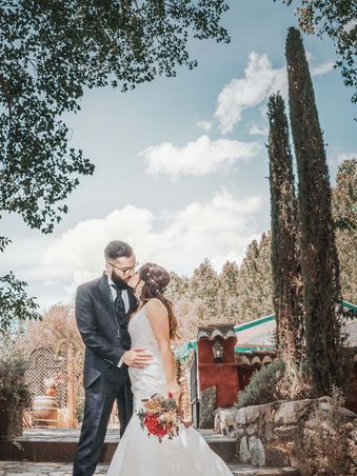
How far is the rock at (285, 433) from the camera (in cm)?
537.5
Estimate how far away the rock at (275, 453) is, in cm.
547.7
